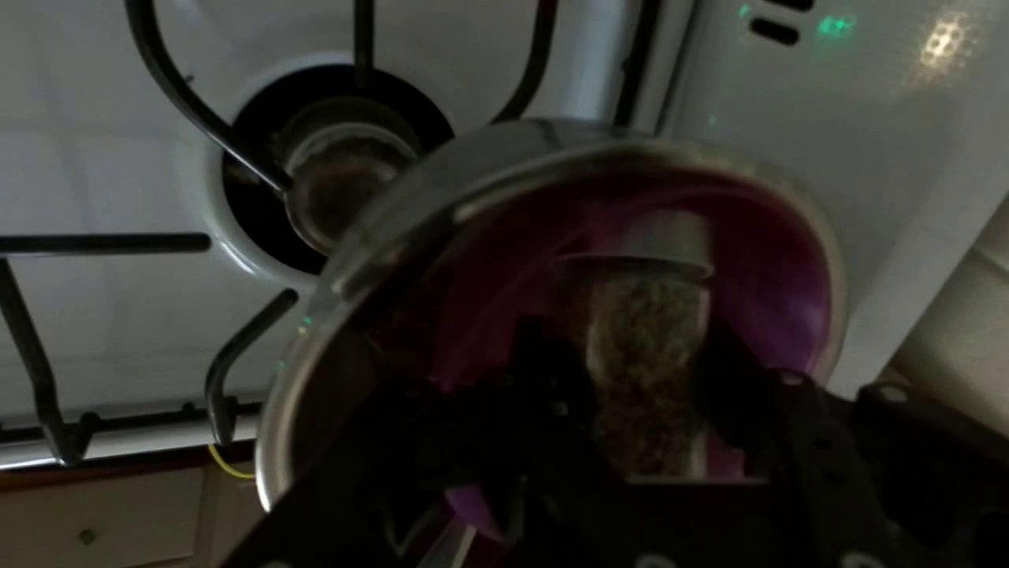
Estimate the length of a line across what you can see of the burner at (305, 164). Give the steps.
Actual span ≈ 9.4 cm
Edges: (242, 229), (393, 76)
Apparent span = √((393 - 242)² + (229 - 76)²) = 215 px
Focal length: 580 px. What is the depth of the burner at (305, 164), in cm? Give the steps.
Distance from the camera = focal length × actual span / apparent span = 580 × 9.4 / 215 = 25.4 cm
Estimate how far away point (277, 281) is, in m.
0.272
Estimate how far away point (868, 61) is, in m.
0.186
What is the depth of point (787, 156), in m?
0.216
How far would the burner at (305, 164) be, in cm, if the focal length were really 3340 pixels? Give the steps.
Distance from the camera = focal length × actual span / apparent span = 3340 × 9.4 / 215 = 146.0 cm
